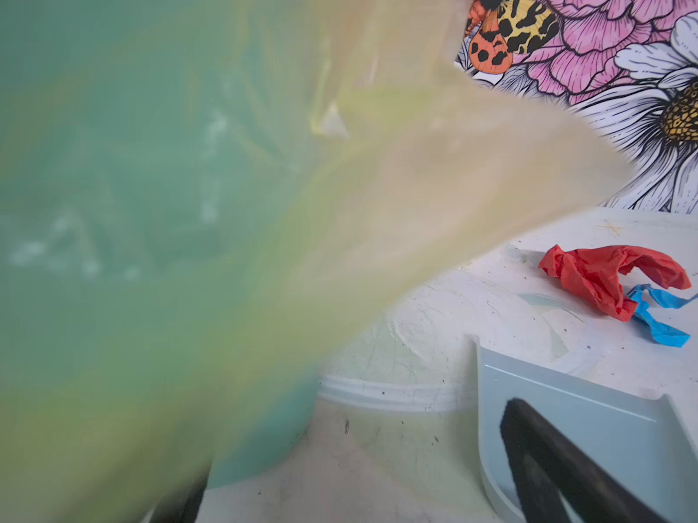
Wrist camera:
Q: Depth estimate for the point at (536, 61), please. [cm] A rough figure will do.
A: The camera is 33 cm from the point at (536, 61).
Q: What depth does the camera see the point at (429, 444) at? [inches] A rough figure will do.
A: About 8 in from the camera.
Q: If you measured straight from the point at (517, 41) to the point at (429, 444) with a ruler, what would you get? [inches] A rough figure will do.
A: That's roughly 15 in.
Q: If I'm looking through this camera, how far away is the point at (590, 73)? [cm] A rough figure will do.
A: 32 cm or so.
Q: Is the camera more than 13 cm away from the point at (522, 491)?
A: nope
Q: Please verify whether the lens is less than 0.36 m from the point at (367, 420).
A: yep
